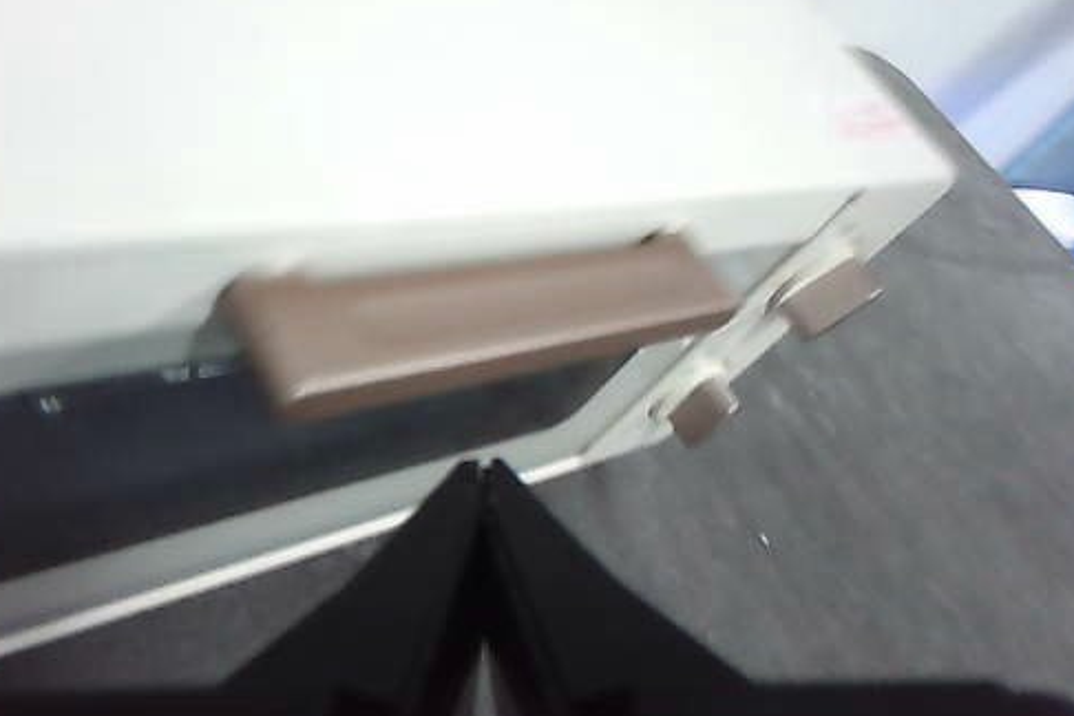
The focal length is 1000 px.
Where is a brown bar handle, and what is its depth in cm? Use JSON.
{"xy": [476, 319], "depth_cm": 20.4}
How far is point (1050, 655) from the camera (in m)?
0.55
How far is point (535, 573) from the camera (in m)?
0.10
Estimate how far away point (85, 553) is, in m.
0.26
